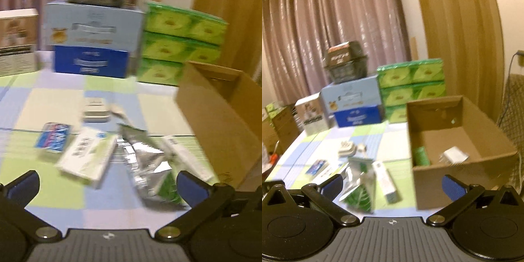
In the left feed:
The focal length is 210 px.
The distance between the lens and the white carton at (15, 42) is 52 cm.
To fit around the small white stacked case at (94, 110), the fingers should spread 6 cm.
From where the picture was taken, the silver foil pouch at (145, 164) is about 34 cm away.
